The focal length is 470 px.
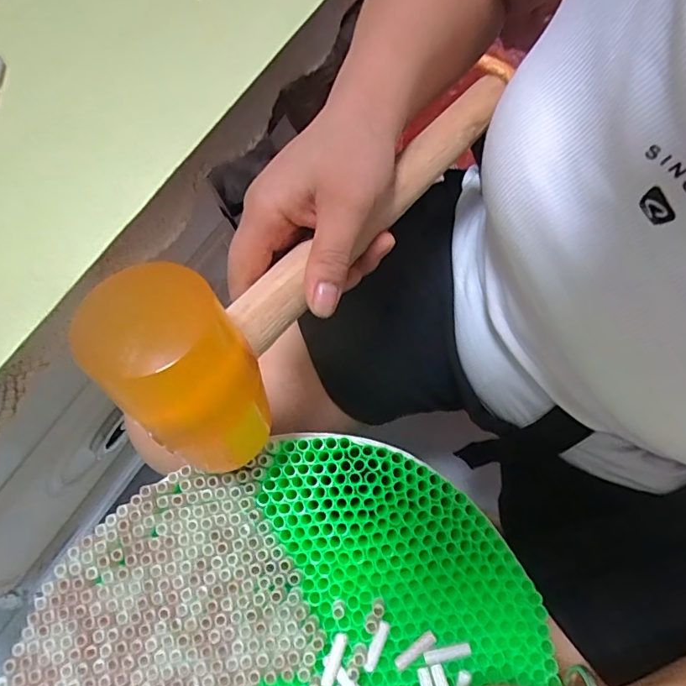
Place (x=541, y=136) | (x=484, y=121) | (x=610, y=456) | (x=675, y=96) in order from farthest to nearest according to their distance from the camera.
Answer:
(x=610, y=456) → (x=484, y=121) → (x=541, y=136) → (x=675, y=96)

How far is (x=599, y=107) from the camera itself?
0.228m

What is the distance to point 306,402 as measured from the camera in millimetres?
388

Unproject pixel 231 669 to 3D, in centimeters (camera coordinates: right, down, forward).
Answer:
(-6.5, 19.0, 26.9)

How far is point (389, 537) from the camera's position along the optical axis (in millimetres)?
299

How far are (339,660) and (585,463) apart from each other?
23.1 centimetres

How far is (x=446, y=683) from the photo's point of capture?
0.880ft

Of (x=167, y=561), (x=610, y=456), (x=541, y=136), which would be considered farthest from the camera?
(x=610, y=456)

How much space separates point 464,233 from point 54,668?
1.358 feet

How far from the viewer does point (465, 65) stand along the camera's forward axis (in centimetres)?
34.4

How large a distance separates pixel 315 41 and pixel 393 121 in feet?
0.964

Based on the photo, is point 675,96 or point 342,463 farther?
point 342,463

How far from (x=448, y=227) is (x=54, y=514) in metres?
0.605

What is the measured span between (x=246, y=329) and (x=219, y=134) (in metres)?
0.277

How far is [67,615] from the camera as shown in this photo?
279mm

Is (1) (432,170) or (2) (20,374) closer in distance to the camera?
(1) (432,170)

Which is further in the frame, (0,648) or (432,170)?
(0,648)

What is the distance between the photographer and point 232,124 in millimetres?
443

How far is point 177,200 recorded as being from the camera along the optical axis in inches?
17.34

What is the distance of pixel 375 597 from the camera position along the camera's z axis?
0.948 ft

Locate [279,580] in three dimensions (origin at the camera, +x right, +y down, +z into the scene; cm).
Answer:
(-3.9, 14.4, 28.2)

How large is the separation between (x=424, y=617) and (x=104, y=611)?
193 millimetres

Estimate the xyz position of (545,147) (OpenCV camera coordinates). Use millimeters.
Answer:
(108, -104, 257)
